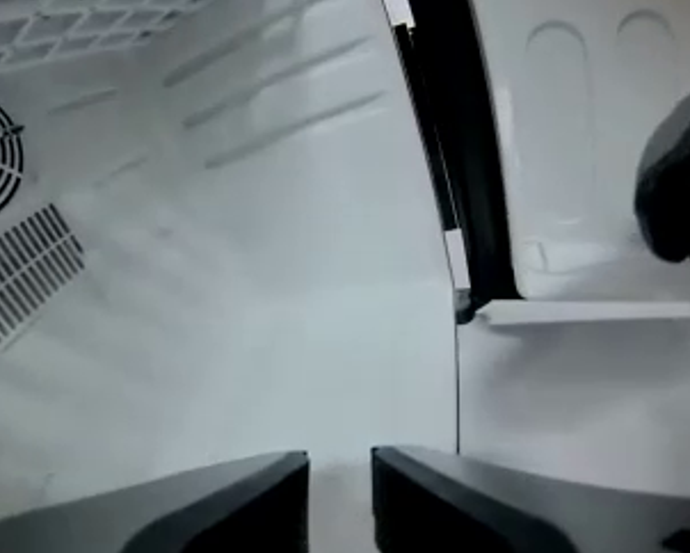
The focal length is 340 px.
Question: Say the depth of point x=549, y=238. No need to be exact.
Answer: approx. 0.24m

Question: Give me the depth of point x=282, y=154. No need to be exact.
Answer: approx. 0.27m

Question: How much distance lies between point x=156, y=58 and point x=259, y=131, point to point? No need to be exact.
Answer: approx. 0.11m

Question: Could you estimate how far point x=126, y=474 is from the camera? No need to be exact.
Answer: approx. 0.20m

